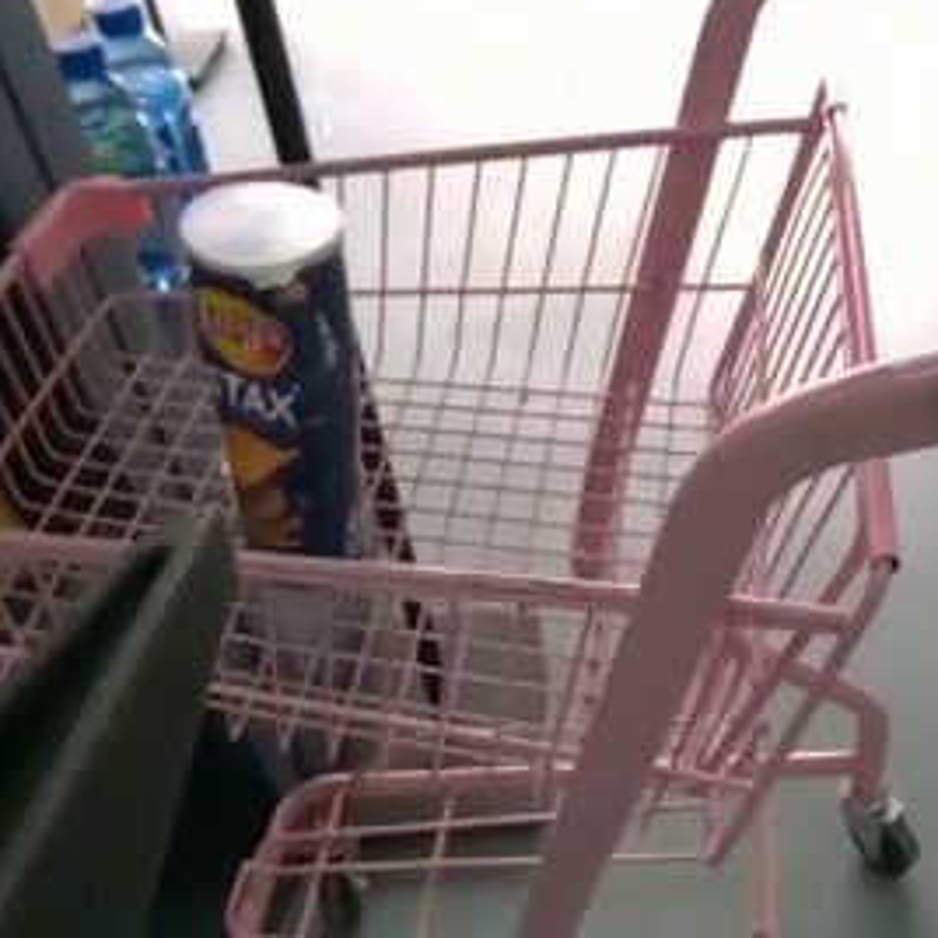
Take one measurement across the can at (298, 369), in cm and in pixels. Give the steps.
Actual size ≈ 6.8 cm
Edge pixels: (215, 378), (355, 363)
Size in the image = √((355 - 215)² + (378 - 363)²) = 141 px
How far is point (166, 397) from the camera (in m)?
0.744
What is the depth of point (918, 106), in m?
2.244
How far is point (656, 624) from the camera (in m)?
0.370
